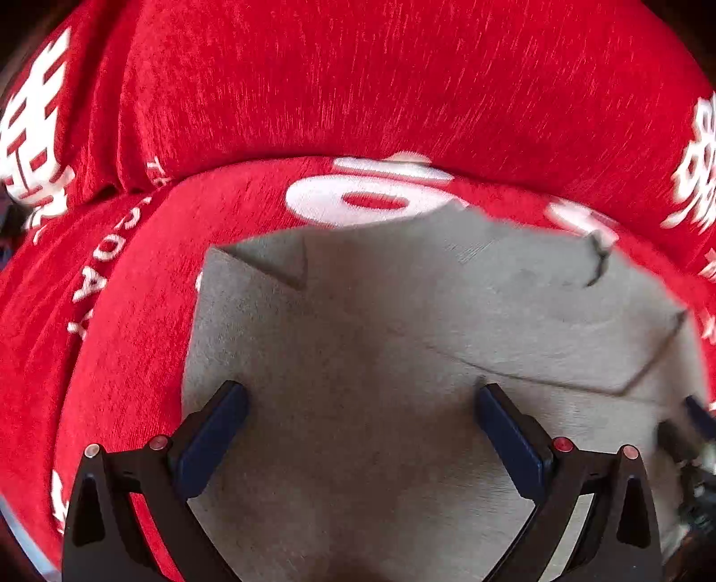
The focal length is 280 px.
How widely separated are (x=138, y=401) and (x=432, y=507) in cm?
15.2

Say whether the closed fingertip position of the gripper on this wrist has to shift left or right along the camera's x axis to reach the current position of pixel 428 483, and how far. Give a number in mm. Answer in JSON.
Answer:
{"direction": "right", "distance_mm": 27}

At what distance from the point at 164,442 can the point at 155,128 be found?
0.243 metres

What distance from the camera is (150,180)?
0.685 feet

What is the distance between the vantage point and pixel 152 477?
47mm

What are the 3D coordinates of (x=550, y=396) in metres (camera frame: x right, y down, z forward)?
(0.093, 0.044, 0.107)

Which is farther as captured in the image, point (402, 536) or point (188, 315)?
point (188, 315)

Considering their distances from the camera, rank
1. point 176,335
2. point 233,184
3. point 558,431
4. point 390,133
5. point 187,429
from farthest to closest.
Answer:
point 233,184 > point 390,133 > point 176,335 > point 558,431 > point 187,429

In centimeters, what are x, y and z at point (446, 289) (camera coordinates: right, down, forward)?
(4.2, -0.8, 13.3)

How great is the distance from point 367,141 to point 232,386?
0.180m

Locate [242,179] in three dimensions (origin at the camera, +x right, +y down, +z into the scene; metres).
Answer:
(-0.097, -0.103, 0.194)

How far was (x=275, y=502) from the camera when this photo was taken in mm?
85

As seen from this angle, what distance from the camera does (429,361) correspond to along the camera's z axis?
115 millimetres

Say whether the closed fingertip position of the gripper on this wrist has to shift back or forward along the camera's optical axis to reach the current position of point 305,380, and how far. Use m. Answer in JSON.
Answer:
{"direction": "back", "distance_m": 0.024}

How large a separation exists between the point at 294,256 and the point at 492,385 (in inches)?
4.24

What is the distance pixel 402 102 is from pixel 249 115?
0.348ft

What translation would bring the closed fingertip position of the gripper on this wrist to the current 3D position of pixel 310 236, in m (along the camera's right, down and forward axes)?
(-0.026, -0.071, 0.010)

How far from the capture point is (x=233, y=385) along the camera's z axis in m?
0.095

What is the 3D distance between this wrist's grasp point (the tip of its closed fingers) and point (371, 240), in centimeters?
7.1

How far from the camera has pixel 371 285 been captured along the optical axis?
0.131m

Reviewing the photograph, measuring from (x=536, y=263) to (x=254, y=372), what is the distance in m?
0.169

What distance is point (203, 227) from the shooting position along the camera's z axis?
0.551 feet

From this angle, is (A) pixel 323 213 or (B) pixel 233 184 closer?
(A) pixel 323 213

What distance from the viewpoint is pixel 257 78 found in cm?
12.3

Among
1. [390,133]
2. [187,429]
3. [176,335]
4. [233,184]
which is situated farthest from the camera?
[233,184]

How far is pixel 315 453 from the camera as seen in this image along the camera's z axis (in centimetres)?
9.5

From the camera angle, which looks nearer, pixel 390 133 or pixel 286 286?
pixel 286 286
